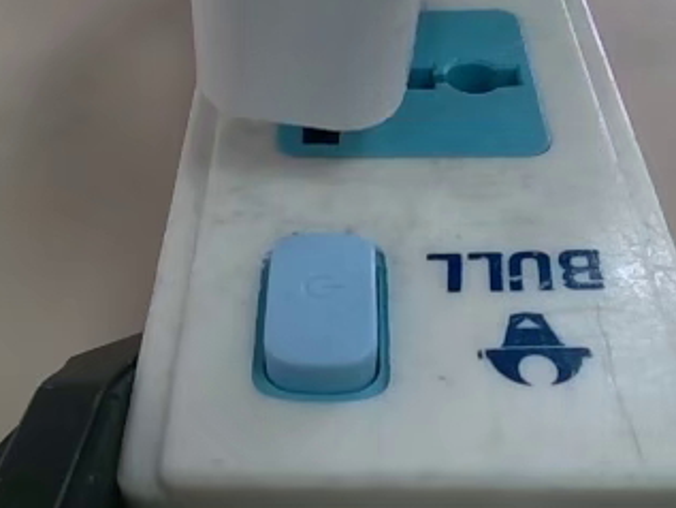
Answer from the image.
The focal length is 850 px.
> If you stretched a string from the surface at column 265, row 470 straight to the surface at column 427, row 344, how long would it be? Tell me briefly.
roughly 2.1 centimeters
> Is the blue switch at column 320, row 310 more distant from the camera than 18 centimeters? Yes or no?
no
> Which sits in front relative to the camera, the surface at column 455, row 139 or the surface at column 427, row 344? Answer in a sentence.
The nearer one is the surface at column 427, row 344.
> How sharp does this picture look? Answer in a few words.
Slightly soft and a bit grainy
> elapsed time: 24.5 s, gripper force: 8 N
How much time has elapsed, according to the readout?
The elapsed time is 24.5 s.
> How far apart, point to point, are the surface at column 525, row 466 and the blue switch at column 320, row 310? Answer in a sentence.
I get 2.4 centimeters.
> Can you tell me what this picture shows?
It shows a close-up of a white BULL power strip with a light blue switch, a blue socket panel and a white object partly covering the sockets.
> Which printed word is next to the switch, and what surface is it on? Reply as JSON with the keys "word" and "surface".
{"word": "BULL", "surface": "white casing"}
